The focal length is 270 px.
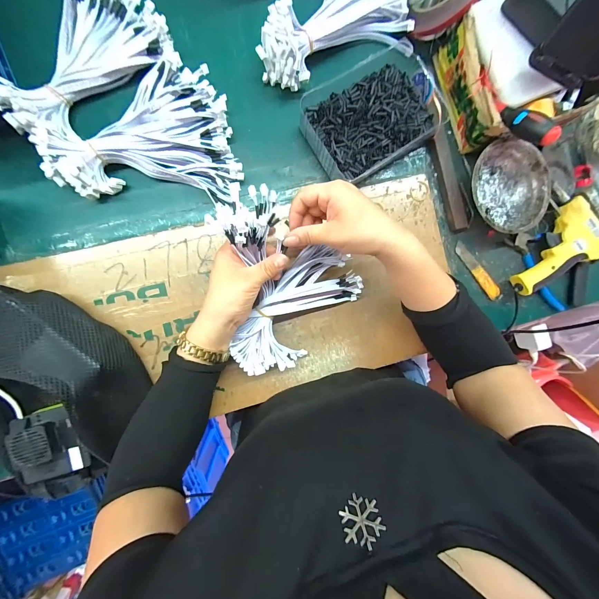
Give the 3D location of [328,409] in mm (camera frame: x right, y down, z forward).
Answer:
(25, 93, 232)

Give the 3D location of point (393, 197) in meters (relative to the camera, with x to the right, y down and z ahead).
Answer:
(0.138, -0.151, 0.403)

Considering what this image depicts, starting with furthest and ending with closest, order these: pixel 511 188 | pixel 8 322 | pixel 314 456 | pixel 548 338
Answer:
pixel 548 338, pixel 511 188, pixel 8 322, pixel 314 456

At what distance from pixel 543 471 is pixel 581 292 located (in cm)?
38.9

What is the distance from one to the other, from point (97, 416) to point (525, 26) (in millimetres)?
701

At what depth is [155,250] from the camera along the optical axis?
36.6cm

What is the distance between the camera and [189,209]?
0.376 meters

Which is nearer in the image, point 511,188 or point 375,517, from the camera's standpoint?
point 375,517

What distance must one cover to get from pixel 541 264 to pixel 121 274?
0.602 m

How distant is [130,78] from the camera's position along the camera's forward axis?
36.5cm

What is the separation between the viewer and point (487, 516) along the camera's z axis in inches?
6.52

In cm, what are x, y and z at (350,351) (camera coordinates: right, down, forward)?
(7.3, 7.4, 39.3)

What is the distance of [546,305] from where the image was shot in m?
0.436

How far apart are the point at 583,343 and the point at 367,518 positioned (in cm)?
72.0

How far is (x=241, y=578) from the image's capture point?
0.530ft

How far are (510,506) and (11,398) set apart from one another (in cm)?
47.5

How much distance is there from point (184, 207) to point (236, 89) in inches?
7.29

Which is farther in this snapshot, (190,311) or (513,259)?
(513,259)

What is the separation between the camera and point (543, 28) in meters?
0.316

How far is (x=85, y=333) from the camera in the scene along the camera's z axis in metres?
0.321

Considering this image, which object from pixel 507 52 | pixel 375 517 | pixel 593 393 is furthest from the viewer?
pixel 593 393

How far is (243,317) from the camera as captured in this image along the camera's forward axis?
1.073 ft
